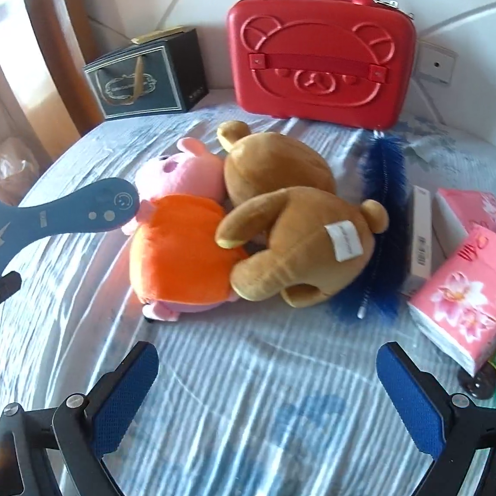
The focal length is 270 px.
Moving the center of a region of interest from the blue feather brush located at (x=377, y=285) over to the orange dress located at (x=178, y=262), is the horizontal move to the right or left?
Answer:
left
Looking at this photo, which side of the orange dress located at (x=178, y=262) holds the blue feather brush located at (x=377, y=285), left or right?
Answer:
right
